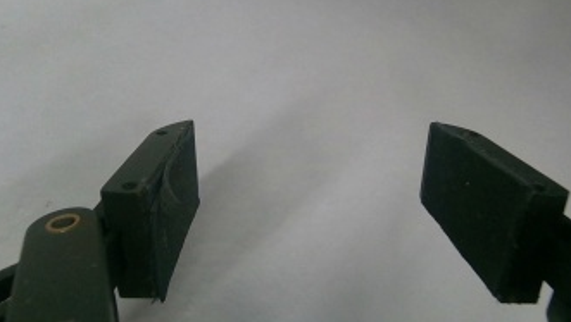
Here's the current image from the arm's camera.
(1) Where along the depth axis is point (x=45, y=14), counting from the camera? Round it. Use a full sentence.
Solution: The camera is separated from point (x=45, y=14) by 13 centimeters.
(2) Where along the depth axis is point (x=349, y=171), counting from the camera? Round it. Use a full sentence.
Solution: The camera is separated from point (x=349, y=171) by 15 centimeters.
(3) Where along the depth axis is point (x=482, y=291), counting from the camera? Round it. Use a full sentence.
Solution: The camera is separated from point (x=482, y=291) by 15 centimeters.
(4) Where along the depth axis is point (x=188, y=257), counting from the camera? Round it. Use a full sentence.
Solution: The camera is separated from point (x=188, y=257) by 12 centimeters.
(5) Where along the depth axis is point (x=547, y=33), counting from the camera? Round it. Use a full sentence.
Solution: The camera is separated from point (x=547, y=33) by 22 centimeters.
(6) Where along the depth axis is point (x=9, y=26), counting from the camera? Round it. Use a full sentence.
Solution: The camera is separated from point (x=9, y=26) by 13 centimeters.
